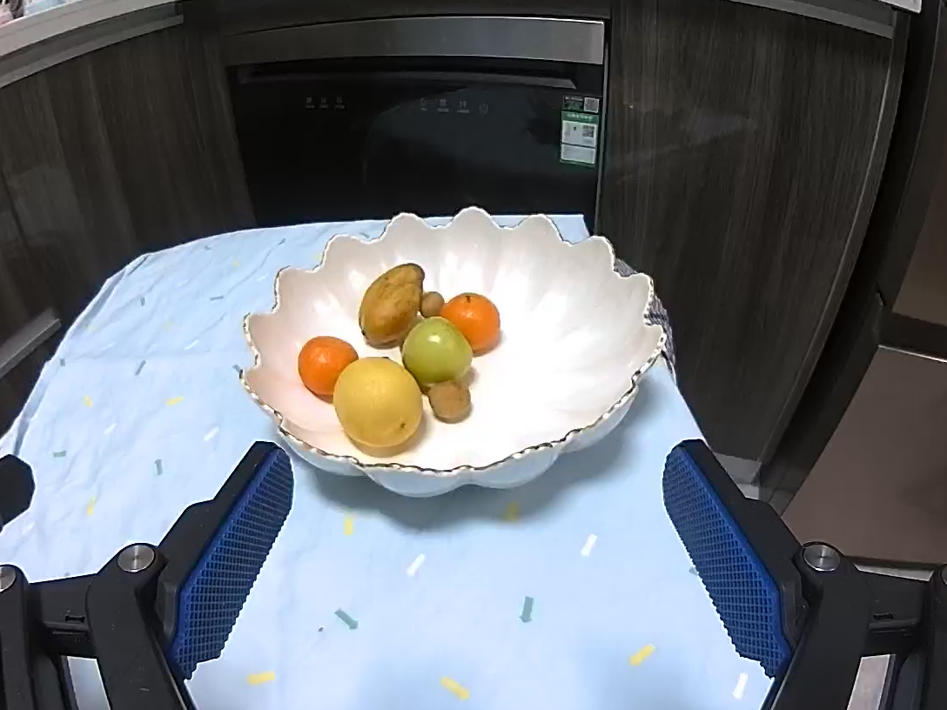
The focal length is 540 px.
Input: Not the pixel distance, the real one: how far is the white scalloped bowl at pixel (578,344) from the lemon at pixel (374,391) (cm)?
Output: 16.6 cm.
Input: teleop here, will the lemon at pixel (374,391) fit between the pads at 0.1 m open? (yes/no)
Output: Yes.
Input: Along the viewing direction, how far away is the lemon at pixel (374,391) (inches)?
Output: 12.2 in.
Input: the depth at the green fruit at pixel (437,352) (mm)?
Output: 355 mm.
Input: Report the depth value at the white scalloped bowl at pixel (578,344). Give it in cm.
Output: 40.0 cm.
